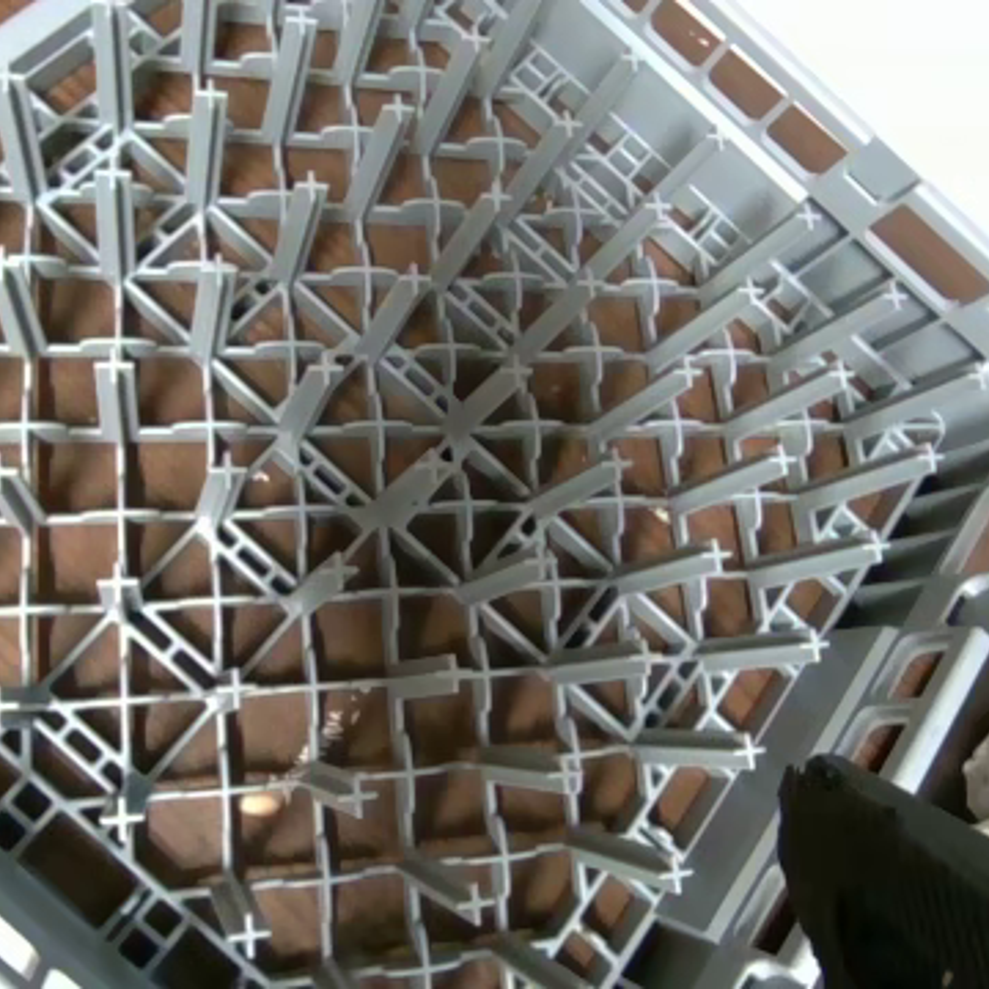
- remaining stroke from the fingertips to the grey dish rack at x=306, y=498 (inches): 12
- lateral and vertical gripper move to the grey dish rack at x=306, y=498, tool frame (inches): left 1; down 4
